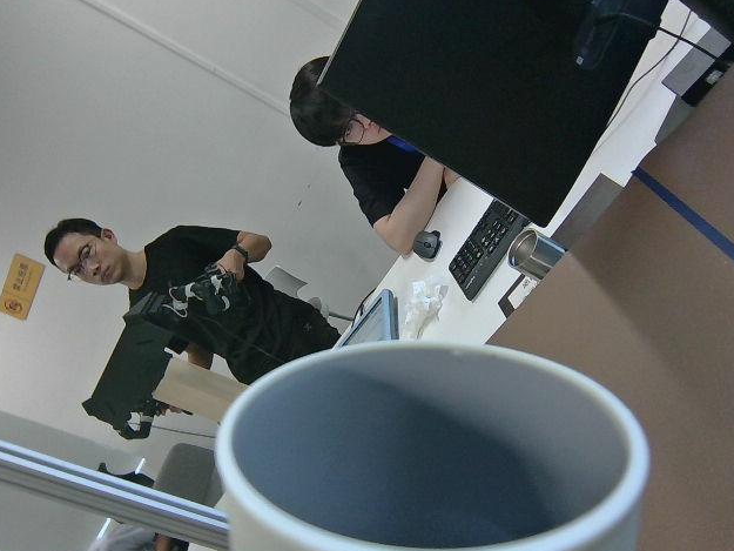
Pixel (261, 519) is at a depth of 9 cm.
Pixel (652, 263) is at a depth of 52 cm.
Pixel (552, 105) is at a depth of 61 cm.
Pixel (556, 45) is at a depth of 60 cm.
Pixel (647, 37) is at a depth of 63 cm.
